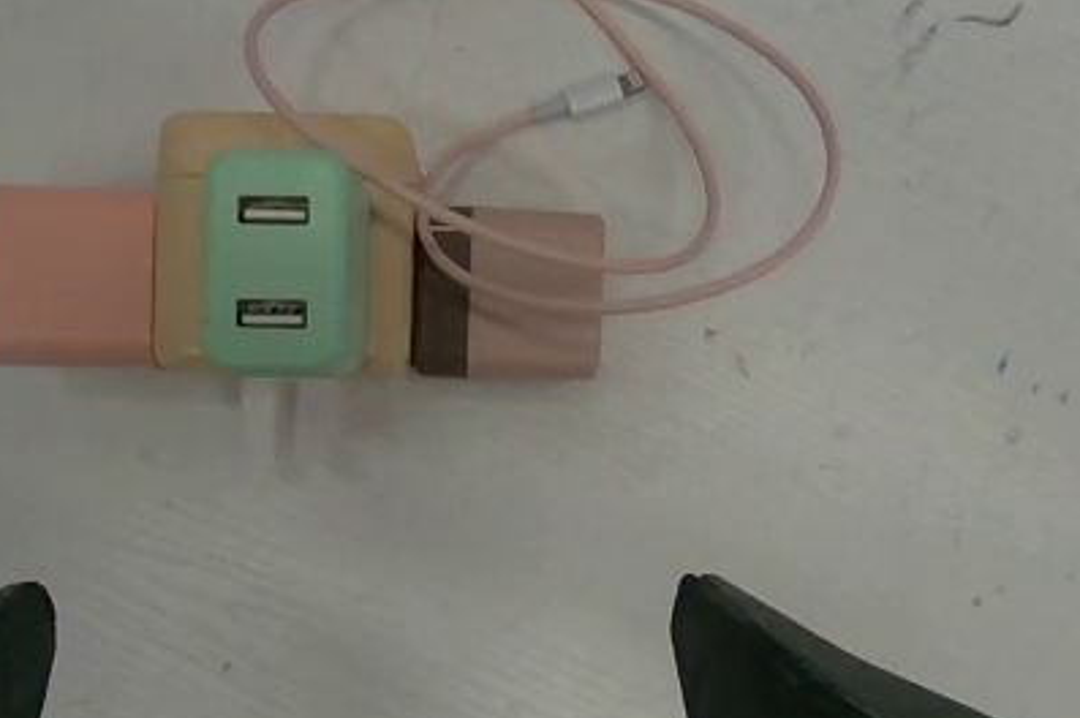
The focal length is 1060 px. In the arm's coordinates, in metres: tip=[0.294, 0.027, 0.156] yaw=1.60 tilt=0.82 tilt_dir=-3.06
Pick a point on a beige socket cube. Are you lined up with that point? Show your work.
Beige socket cube: at (172, 300)
Where the gripper would land if lowered vertically: (411, 500)
Error right in the picture: about -0.050 m
Error up in the picture: about 0.048 m
Picture right, in the arm's axes = (cos(yaw), sin(yaw)) = (cos(1.60), sin(1.60)) = (-0.029, 1.000)
Picture up, in the arm's axes = (-sin(yaw), cos(yaw)) = (-1.000, -0.029)
Move = error right * picture right + error up * picture up = -0.050 * (-0.029, 1.000) + 0.048 * (-1.000, -0.029) = (-0.047, -0.051) m
Target = tip + move = (0.294, 0.027) + (-0.047, -0.051) = (0.247, -0.024) m
Distance to move = sqrt((-0.047)^2 + (-0.051)^2) = 0.069 m
Lined up (within 0.02 m)? 0.069 >= 0.02, so no
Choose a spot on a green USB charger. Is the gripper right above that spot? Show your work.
Green USB charger: at (287, 213)
Where the gripper would land if lowered vertically: (411, 500)
Error right in the picture: about -0.017 m
Error up in the picture: about 0.060 m
Picture right, in the arm's axes = (cos(yaw), sin(yaw)) = (cos(1.60), sin(1.60)) = (-0.029, 1.000)
Picture up, in the arm's axes = (-sin(yaw), cos(yaw)) = (-1.000, -0.029)
Move = error right * picture right + error up * picture up = -0.017 * (-0.029, 1.000) + 0.060 * (-1.000, -0.029) = (-0.060, -0.019) m
Target = tip + move = (0.294, 0.027) + (-0.060, -0.019) = (0.234, 0.008) m
Distance to move = sqrt((-0.060)^2 + (-0.019)^2) = 0.063 m
Lined up (within 0.02 m)? 0.063 >= 0.02, so no
